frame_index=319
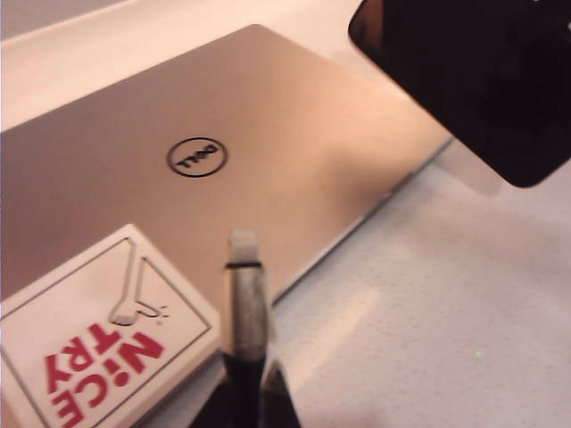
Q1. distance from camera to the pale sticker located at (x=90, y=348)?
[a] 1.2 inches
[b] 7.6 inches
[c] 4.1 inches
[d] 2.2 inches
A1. b

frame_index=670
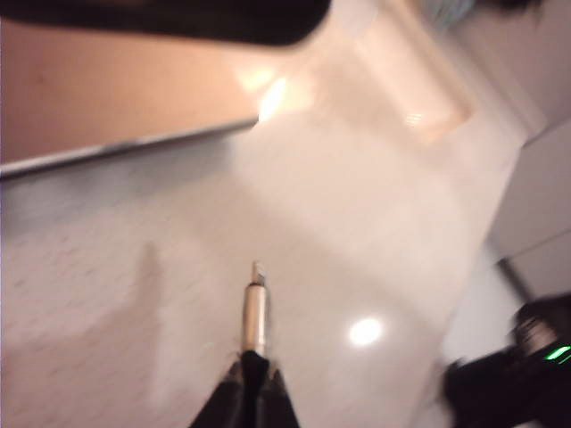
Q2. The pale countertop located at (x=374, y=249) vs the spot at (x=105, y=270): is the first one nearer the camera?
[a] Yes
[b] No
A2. b

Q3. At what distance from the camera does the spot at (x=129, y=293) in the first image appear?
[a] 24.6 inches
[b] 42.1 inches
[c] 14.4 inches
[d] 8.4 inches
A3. d

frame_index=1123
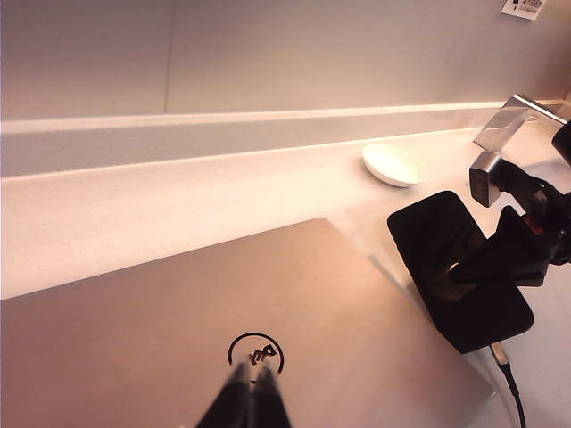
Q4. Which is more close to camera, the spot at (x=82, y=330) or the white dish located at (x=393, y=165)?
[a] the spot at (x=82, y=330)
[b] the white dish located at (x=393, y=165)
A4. a

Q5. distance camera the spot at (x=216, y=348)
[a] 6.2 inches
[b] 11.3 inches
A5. b

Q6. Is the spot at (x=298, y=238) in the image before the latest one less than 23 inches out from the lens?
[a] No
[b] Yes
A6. b

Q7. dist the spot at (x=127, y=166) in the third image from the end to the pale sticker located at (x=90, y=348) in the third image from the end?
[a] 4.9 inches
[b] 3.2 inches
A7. a

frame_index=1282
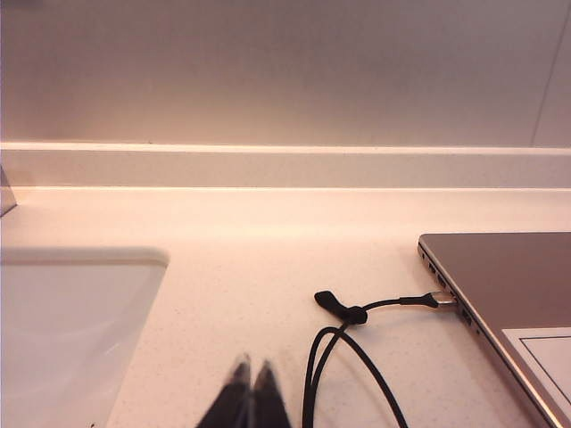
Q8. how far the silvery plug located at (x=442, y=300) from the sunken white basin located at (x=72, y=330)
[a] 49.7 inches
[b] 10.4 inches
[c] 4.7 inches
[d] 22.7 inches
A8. b

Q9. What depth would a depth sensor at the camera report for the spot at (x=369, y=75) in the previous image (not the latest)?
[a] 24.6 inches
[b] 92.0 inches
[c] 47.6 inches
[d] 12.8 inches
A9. a

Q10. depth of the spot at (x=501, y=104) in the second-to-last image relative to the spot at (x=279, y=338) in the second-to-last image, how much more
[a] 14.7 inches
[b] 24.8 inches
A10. b

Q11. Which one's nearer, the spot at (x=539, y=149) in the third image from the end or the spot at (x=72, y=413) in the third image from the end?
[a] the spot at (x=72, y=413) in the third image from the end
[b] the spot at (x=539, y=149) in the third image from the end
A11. a

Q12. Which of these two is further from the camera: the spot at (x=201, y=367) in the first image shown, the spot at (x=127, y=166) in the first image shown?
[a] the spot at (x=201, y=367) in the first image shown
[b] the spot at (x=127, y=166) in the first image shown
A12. b

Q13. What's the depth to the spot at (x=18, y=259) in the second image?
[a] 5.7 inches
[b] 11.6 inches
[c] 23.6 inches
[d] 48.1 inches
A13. a

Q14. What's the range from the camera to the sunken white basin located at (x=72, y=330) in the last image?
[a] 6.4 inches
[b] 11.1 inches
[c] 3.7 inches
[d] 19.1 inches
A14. b

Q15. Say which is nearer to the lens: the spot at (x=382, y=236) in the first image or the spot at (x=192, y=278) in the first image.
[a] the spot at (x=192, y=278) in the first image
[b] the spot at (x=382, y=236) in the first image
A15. a

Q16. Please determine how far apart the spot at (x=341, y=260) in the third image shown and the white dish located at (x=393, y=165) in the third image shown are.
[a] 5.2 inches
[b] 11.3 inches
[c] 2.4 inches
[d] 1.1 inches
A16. b

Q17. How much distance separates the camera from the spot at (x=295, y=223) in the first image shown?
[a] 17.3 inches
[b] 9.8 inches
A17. b

